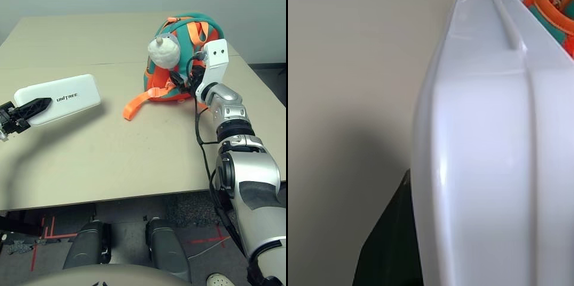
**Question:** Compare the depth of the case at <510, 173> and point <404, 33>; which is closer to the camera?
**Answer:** the case at <510, 173>

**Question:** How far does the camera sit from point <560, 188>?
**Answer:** approximately 0.066 m

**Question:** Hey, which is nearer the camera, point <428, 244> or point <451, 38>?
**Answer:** point <428, 244>

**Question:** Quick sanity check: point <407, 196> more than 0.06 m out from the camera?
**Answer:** yep

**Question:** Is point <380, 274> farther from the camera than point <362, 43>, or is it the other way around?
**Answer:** point <362, 43>

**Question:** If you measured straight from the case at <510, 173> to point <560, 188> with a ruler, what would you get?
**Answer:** approximately 0.008 m

